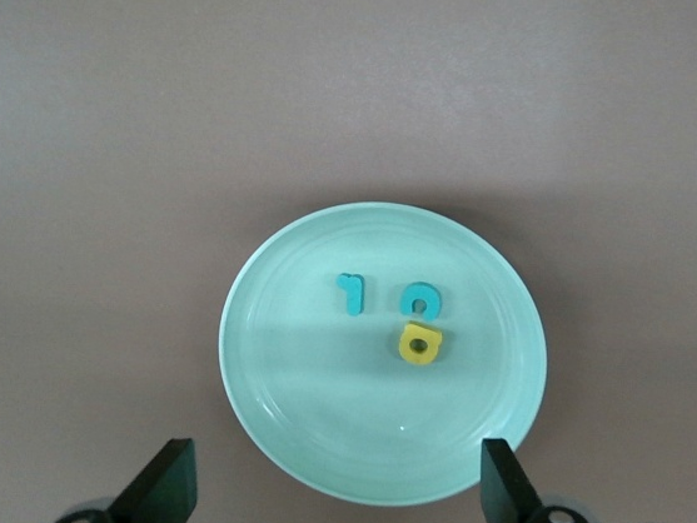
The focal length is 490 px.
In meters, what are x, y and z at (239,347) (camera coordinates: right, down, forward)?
(-0.068, 0.054, 0.307)

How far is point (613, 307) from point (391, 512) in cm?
20.8

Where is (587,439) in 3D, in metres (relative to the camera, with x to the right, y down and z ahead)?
(0.156, 0.116, 0.307)

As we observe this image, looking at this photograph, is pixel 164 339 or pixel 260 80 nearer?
pixel 260 80

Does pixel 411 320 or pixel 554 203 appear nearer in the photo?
pixel 554 203

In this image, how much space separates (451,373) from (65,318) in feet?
0.88

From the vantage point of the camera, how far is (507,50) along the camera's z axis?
10.30 inches

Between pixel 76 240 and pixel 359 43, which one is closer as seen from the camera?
pixel 359 43

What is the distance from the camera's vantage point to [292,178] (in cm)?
29.7

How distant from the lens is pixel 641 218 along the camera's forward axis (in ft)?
0.89

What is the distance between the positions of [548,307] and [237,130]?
0.22 meters

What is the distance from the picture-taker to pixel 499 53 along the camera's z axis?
263 millimetres

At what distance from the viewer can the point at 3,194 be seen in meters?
0.33

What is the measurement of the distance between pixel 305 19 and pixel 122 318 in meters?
0.23

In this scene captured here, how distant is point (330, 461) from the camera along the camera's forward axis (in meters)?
0.32

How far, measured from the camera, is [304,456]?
12.62 inches

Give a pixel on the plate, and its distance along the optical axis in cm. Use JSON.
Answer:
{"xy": [329, 385], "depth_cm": 31.8}

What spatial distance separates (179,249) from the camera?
0.32 metres
